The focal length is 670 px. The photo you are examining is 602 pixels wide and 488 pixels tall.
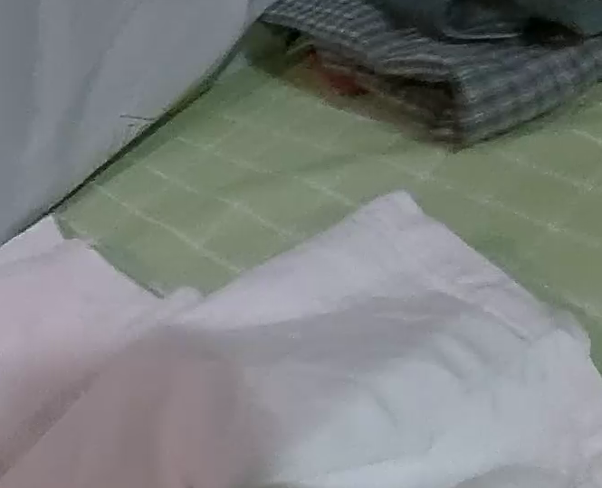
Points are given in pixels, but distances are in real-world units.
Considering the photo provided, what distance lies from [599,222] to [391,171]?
0.429ft

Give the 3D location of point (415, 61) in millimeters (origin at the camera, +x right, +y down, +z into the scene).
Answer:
(70, -109, 388)

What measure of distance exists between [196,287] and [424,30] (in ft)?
0.706

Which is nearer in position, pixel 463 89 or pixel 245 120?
pixel 463 89

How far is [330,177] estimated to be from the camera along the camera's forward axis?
0.416 meters

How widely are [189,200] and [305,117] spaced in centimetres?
10.2

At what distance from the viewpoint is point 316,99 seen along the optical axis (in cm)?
49.2

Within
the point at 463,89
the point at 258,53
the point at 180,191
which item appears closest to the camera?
the point at 463,89

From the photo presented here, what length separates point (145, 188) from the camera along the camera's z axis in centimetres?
48.3

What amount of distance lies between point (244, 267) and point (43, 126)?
20.9 centimetres

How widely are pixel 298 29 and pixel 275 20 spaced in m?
0.027

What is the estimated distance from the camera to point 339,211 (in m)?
0.389

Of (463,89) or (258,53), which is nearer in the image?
(463,89)

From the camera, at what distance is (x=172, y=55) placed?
0.506 metres

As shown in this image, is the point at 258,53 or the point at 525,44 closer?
the point at 525,44

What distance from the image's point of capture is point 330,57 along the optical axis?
18.47 inches

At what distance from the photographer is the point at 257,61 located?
1.869ft

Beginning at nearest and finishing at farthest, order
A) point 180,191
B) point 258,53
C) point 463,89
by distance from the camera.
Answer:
point 463,89 < point 180,191 < point 258,53

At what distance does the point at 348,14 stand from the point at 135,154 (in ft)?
0.665

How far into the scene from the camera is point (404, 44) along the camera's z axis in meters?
0.411

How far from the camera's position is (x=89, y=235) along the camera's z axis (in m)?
0.468

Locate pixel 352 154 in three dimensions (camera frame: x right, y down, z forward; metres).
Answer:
(0.033, -0.057, 0.426)

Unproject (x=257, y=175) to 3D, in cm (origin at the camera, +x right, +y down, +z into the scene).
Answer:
(-2.8, -4.5, 44.5)
